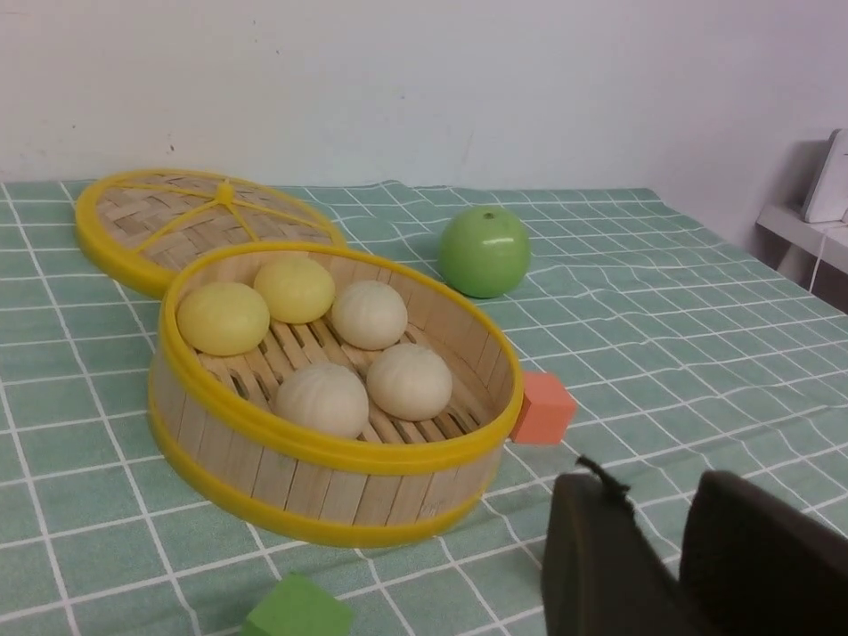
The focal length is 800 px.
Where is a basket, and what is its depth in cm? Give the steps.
Pixel: (374, 491)
Edge pixels: (159, 349), (502, 442)
Size in pixels = √((502 - 159)² + (442 - 349)²) = 355 px
Real size ≈ 19.2 cm
Distance = focal length × real size / size in pixels = 800 × 19.2 / 355 = 43.3 cm
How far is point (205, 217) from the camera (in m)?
0.636
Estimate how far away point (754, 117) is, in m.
1.105
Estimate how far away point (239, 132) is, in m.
0.756
